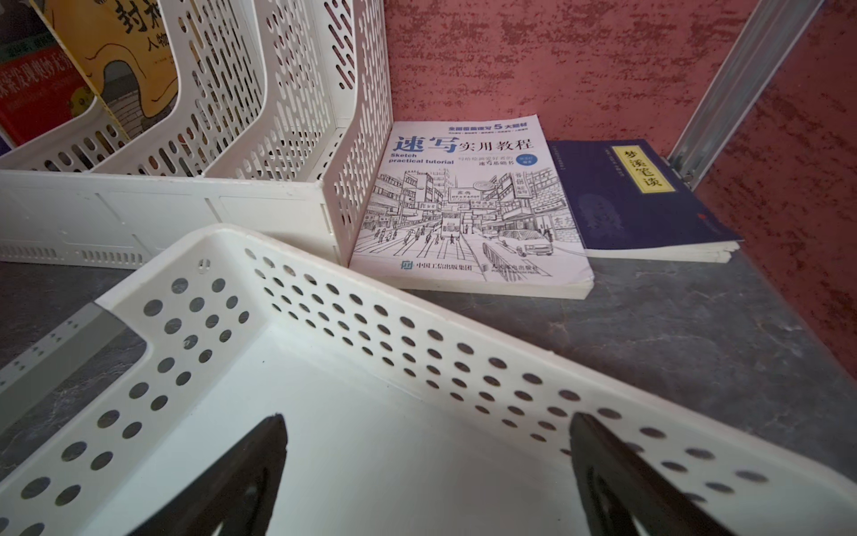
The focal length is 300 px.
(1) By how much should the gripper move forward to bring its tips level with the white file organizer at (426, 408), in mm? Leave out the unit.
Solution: 64
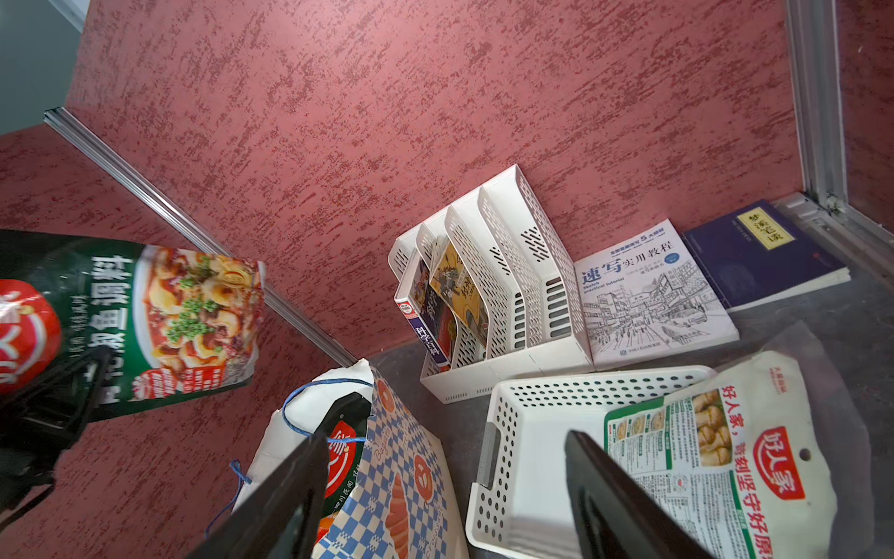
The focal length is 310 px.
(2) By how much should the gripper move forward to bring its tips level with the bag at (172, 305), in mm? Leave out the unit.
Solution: 228
